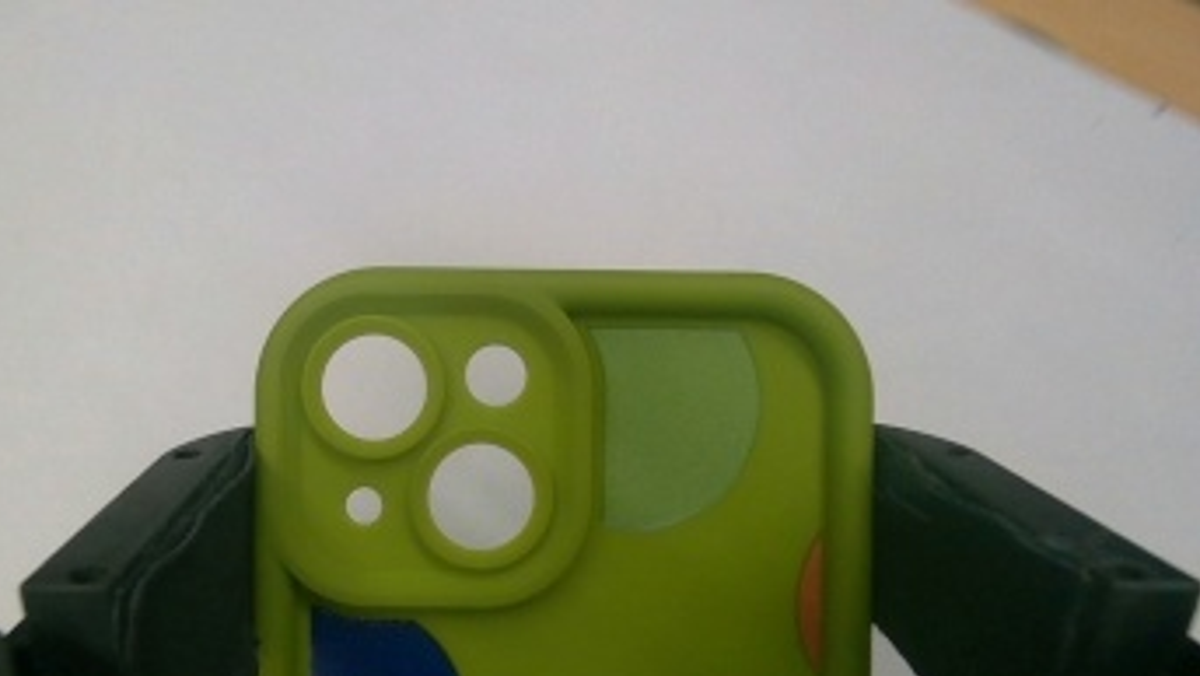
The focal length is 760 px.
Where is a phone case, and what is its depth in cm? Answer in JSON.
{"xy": [565, 446], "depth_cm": 9.0}
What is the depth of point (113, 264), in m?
0.210
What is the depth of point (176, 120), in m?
0.236
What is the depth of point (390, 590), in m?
0.089
